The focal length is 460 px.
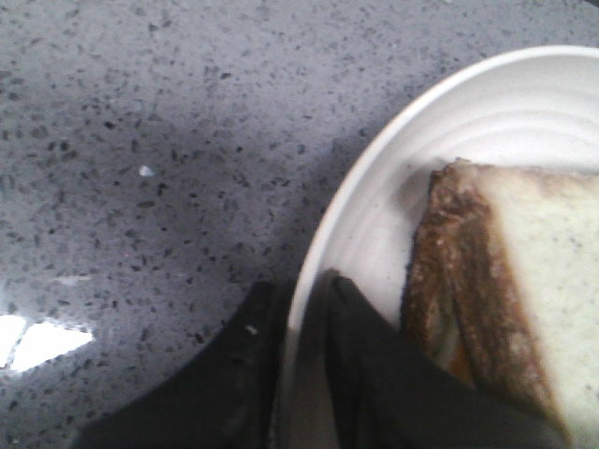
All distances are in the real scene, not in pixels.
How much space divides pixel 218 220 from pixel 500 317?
0.072m

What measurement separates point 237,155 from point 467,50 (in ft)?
0.291

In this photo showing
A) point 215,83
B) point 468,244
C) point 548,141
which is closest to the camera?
point 468,244

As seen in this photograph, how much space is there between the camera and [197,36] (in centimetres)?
12.8

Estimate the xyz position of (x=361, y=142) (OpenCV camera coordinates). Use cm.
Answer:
(1.9, -1.9, 14.1)

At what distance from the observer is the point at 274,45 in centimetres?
13.5

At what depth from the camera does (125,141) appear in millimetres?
119

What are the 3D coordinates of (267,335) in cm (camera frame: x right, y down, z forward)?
(-0.6, 2.6, 9.0)

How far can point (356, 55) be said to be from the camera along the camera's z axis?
143 millimetres

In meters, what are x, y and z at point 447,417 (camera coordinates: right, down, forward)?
(0.020, 0.030, 0.064)

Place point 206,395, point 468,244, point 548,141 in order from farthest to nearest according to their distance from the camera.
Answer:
point 548,141, point 468,244, point 206,395

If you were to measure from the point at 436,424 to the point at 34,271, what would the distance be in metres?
0.095

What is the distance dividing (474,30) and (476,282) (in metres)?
0.097

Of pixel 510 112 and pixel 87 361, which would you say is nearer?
pixel 87 361

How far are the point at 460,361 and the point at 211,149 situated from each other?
0.084 m

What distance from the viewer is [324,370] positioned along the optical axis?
11.6 cm

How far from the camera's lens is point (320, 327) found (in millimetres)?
115

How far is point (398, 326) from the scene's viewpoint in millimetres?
135

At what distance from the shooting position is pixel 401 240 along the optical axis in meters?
0.138

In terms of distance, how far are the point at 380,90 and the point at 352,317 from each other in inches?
3.09

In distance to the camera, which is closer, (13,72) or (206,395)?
(206,395)

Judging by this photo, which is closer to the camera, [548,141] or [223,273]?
[223,273]

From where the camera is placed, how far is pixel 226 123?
0.420ft
